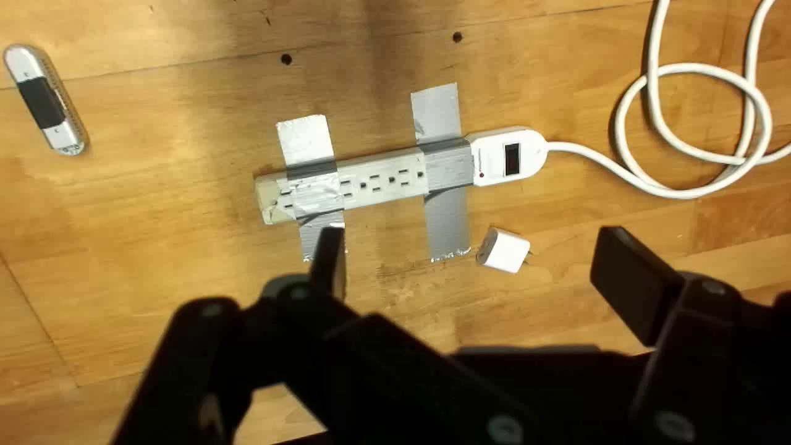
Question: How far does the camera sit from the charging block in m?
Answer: roughly 0.498 m

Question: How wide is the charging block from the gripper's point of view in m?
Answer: roughly 0.051 m

